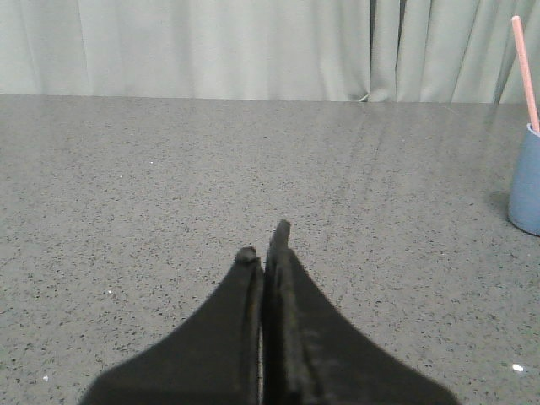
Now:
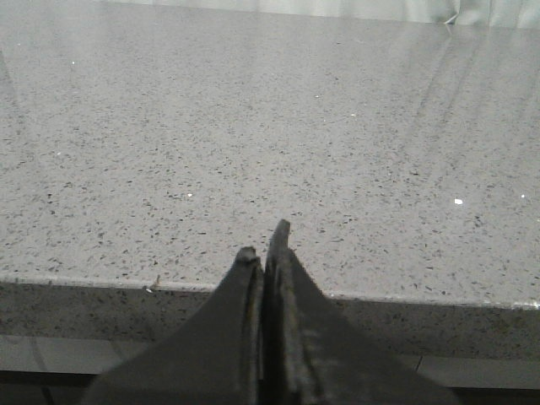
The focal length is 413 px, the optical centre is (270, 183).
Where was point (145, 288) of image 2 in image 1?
out of view
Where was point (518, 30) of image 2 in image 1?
[421, 104]
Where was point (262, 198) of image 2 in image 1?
hidden
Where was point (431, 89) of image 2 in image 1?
[340, 190]
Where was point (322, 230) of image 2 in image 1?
hidden
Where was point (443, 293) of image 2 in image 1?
out of view
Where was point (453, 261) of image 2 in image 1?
hidden
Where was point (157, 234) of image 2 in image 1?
hidden
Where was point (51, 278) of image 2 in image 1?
out of view
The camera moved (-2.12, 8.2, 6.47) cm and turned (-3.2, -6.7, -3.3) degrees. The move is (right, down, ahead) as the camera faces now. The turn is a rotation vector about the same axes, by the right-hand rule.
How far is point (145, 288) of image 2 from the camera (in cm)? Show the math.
In image 1: out of view, so can't triangulate
Estimated depth ~ 18.1 cm
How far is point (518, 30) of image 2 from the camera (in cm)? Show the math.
In image 1: (421, 104)
Lens distortion: small
Corrected for the turn = (421, 104) rotated by (3.2, 6.7, 3.3) degrees = (486, 86)
Disparity in y = 86 - 30 = 56 px
Pixels from centre = 86 - 183 = -97 px
Depth = (focal length * move down - pixels from centre * move ahead) / disparity = (413 * 8.2 - (-97) * 6.47) / 56 = (3386.6 - (-627.59)) / 56 = 4014.19 / 56 = 71.7 cm
